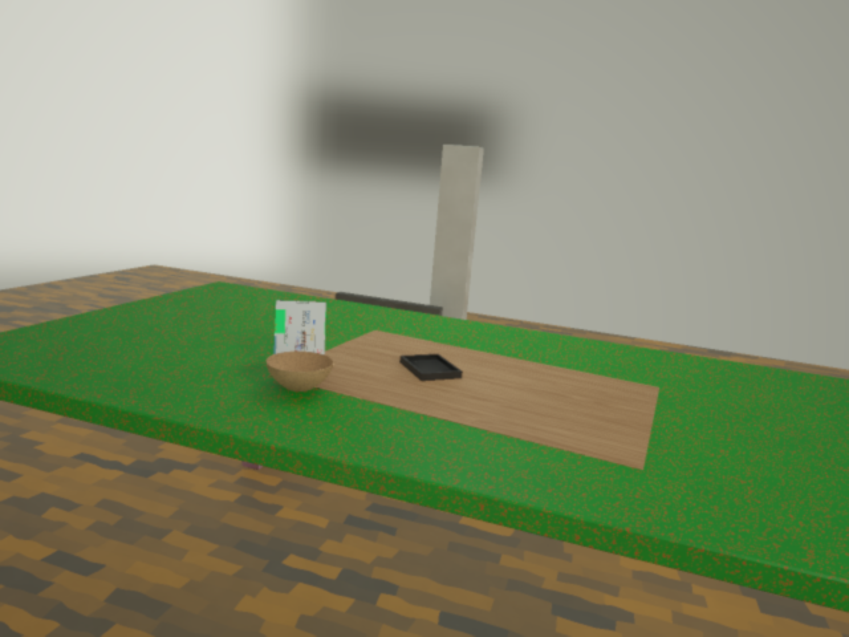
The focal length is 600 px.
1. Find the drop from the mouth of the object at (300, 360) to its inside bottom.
1 inch
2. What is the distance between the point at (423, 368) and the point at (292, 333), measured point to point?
8 inches
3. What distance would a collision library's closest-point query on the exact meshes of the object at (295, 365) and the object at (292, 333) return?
1 inch
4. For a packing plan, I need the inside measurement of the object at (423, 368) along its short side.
2 inches
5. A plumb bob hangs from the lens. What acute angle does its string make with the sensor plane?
14°
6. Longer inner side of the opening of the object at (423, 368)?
3 inches
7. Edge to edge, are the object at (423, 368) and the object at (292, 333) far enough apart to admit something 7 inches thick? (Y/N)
N
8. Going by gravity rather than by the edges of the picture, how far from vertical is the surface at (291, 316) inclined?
27°
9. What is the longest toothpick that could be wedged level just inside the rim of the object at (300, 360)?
3 inches
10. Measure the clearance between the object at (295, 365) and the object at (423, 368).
5 inches
